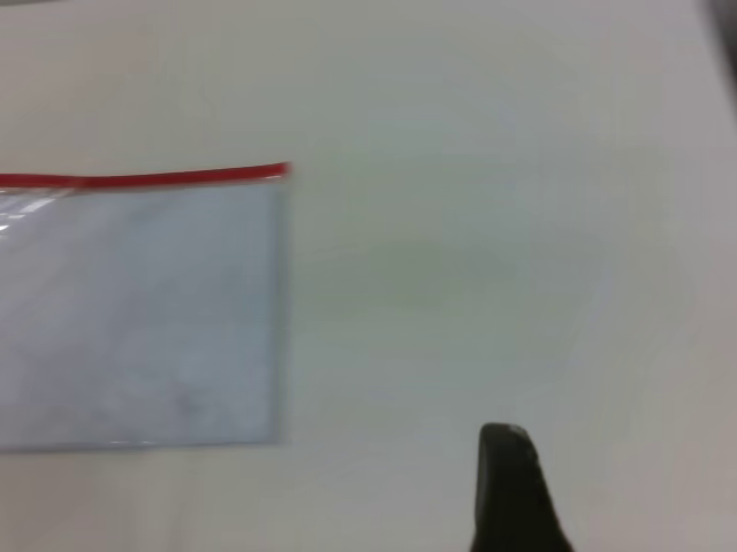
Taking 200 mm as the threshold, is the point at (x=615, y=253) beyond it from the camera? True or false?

true

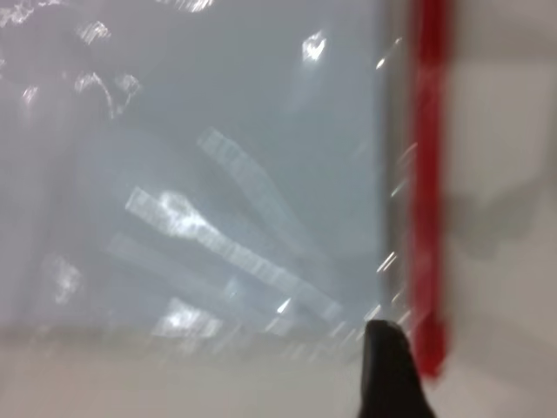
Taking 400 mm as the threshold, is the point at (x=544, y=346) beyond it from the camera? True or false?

false

